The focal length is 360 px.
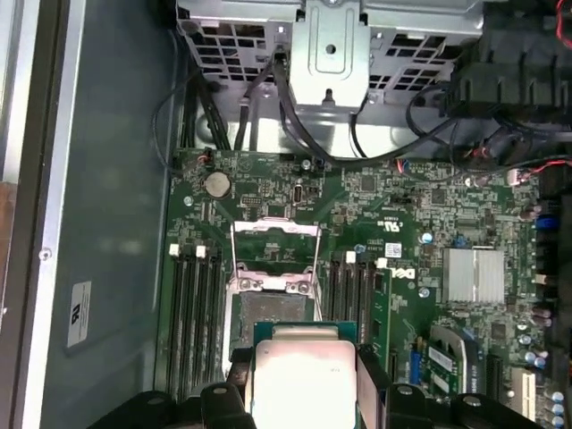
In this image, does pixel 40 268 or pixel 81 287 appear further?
pixel 81 287

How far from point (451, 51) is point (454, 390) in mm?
221

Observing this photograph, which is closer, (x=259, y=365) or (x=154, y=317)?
(x=259, y=365)

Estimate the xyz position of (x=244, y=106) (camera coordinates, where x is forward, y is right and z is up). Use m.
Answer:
(0.311, -0.035, 0.098)

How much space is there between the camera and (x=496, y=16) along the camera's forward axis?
0.219 metres

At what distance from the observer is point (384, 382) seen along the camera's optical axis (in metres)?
0.119

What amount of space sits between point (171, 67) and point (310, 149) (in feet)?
0.438

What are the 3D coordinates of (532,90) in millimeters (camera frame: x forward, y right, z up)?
(221, 157, 80)

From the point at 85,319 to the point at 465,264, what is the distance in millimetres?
262

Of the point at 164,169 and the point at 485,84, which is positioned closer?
the point at 485,84

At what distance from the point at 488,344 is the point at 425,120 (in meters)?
0.194

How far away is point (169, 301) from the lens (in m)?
0.282

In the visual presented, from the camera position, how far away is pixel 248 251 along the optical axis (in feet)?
0.940

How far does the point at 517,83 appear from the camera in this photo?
0.222 meters

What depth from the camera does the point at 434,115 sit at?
0.312 metres

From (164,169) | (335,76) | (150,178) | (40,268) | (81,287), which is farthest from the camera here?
(164,169)

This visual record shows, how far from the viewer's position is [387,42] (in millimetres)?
234

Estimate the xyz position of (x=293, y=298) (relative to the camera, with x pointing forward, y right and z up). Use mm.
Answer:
(280, 7, -64)

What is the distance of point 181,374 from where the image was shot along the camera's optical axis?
27.7cm

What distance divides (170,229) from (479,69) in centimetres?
24.8

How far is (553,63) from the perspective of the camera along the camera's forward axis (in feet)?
0.732

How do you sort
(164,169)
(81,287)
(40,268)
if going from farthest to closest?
(164,169) > (81,287) > (40,268)

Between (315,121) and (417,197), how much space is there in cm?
10.9
